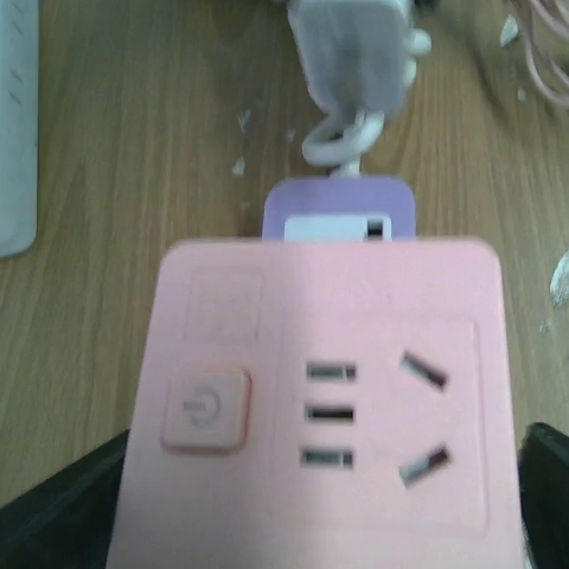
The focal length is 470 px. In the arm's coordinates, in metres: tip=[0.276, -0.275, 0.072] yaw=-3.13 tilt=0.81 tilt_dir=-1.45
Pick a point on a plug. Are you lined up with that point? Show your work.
Plug: at (352, 52)
Where the gripper would land if it went straight down: (337, 456)
Offset right in the picture ≈ 0.007 m
Offset up in the picture ≈ 0.097 m
Picture right, in the arm's axes = (cos(yaw), sin(yaw)) = (cos(-3.13), sin(-3.13)) = (-1.000, -0.012)
Picture up, in the arm's axes = (-sin(yaw), cos(yaw)) = (0.012, -1.000)
Move = offset right · picture right + offset up · picture up = 0.007 · (-1.000, -0.012) + 0.097 · (0.012, -1.000) = (-0.006, -0.097) m
Target = tip + move = (0.276, -0.275) + (-0.006, -0.097) = (0.270, -0.372) m
Distance to move = √((-0.006)² + (-0.097)²) = 0.097 m
Lined up (within 0.02 m)? 0.097 ≥ 0.02, so no
